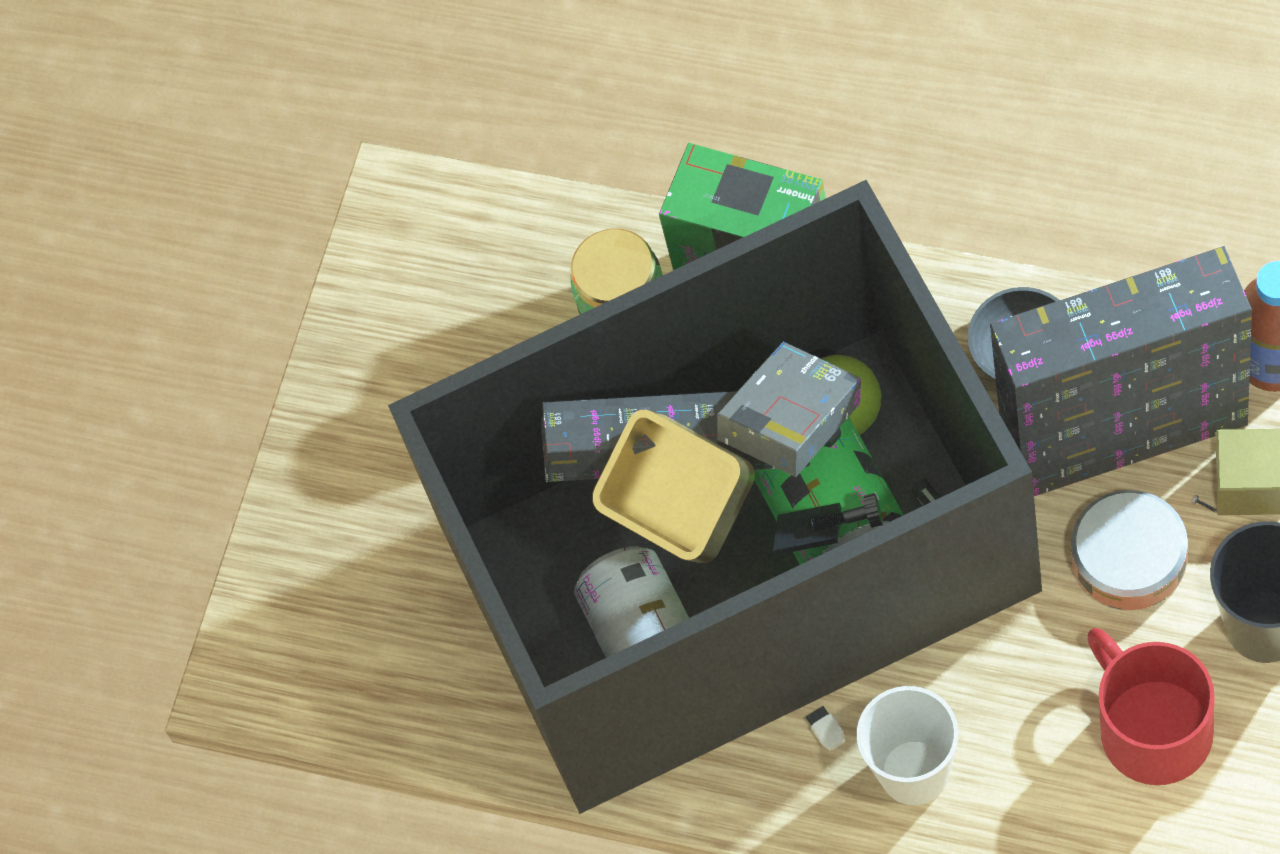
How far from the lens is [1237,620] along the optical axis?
2.812 metres

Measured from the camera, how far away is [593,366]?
289.0cm

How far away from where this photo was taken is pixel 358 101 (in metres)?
4.037

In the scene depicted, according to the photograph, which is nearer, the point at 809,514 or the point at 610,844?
the point at 809,514

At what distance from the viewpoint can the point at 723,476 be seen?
2815mm

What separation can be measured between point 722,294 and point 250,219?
120.6 cm

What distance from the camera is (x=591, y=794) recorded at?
289.5cm

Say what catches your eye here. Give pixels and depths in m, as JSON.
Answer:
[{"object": "can", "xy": [1129, 550], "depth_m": 2.912}, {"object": "cup", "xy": [909, 743], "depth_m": 2.904}]

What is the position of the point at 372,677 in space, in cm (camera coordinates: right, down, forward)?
(-20.1, 18.8, 298.3)

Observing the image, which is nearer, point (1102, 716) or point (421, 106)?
point (1102, 716)

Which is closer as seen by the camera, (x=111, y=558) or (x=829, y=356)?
(x=829, y=356)

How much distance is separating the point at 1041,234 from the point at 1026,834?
112.5cm

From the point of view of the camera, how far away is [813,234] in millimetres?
2866

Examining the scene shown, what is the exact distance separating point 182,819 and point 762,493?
3.331 feet

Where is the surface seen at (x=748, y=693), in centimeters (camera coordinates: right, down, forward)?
(7.8, 19.2, 286.2)

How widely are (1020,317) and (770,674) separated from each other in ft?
1.023

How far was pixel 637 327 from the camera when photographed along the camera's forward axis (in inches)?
112.92

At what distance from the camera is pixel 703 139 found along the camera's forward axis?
3.969 m
